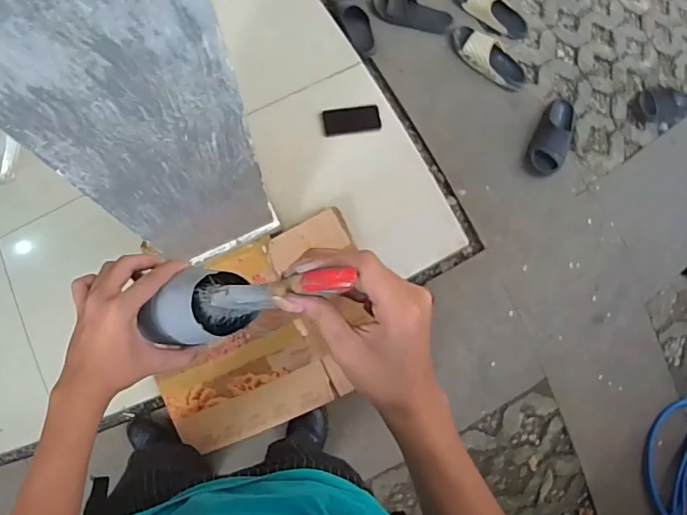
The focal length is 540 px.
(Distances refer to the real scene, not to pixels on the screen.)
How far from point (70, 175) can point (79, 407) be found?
1.170ft

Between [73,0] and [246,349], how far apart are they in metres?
1.024

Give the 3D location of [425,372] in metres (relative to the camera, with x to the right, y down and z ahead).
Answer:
(0.056, 0.075, 0.351)

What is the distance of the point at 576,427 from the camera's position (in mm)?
1383

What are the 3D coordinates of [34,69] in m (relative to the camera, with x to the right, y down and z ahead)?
(-0.280, -0.173, 0.418)

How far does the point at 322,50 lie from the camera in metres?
1.438

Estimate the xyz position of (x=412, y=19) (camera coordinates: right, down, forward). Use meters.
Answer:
(0.237, -0.697, 1.514)

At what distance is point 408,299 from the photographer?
327 millimetres

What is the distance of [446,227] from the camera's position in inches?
56.31

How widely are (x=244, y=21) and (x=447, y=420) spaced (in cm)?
137.6

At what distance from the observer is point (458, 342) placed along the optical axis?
4.730 ft

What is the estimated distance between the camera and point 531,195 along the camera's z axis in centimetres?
147.2

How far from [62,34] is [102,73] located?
7.8cm

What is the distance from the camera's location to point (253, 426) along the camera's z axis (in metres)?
1.277

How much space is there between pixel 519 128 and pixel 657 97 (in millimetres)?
546

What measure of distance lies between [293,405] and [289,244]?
0.392m

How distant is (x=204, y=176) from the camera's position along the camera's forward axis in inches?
33.28

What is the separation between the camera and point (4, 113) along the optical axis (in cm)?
44.4
